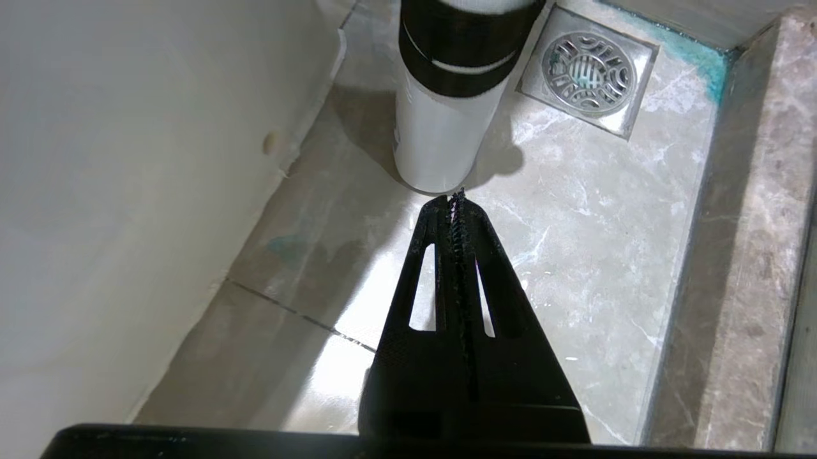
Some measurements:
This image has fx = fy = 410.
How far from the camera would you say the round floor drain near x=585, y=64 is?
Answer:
That's 37.6 cm.
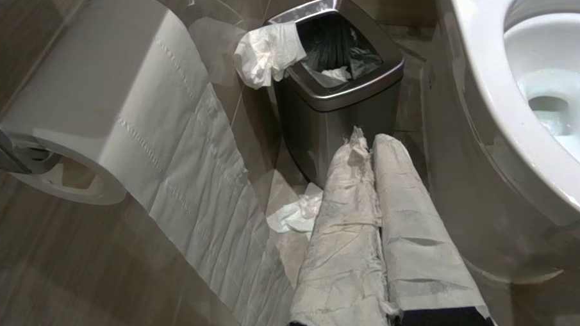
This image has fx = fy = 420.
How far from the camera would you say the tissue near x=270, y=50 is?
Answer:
That's 67.4 cm.
